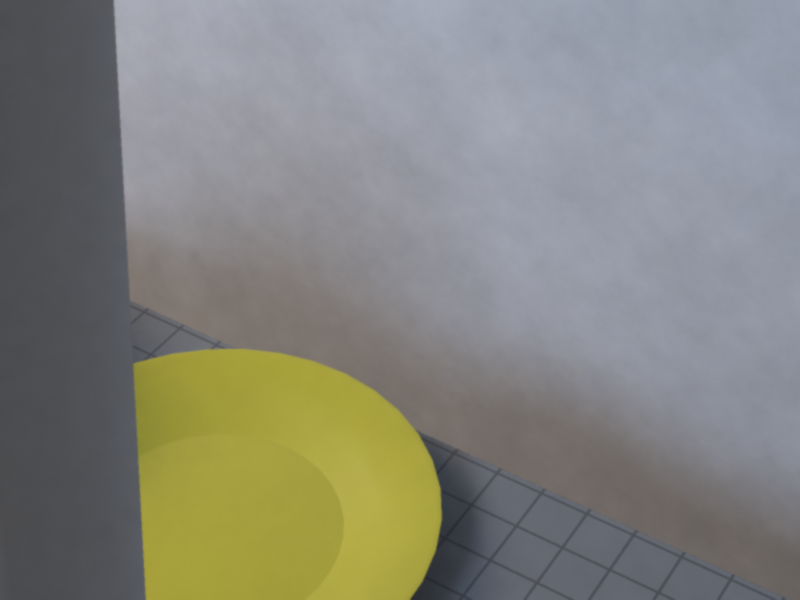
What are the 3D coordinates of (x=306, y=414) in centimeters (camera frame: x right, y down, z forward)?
(-5.2, 6.4, 89.2)

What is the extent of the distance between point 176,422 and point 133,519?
604 millimetres

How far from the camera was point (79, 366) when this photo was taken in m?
0.255

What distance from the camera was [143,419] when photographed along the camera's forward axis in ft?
2.922

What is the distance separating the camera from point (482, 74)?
1015mm

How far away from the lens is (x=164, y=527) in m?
0.839

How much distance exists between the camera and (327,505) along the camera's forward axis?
2.791ft

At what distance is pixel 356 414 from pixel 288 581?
0.368 feet

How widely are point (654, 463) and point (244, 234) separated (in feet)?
1.180

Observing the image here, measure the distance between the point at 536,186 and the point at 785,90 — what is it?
0.649 feet

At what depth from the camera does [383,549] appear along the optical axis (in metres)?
0.817

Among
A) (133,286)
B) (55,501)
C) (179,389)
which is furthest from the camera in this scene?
(133,286)

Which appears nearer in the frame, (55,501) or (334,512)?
(55,501)

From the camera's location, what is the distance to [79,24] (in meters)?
0.223

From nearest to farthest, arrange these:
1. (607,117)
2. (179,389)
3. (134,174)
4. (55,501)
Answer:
(55,501) < (179,389) < (607,117) < (134,174)

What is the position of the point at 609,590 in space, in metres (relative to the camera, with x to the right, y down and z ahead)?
(0.106, 0.147, 0.813)

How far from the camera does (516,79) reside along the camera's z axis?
100.2 centimetres

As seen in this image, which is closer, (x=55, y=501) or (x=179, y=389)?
(x=55, y=501)

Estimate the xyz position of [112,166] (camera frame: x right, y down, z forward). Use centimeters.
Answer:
(-4.4, -2.1, 24.8)

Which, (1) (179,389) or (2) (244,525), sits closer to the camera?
(2) (244,525)

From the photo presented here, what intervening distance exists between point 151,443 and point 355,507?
12.3cm

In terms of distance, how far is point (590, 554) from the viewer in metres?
0.830

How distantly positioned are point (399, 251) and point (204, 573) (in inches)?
15.43
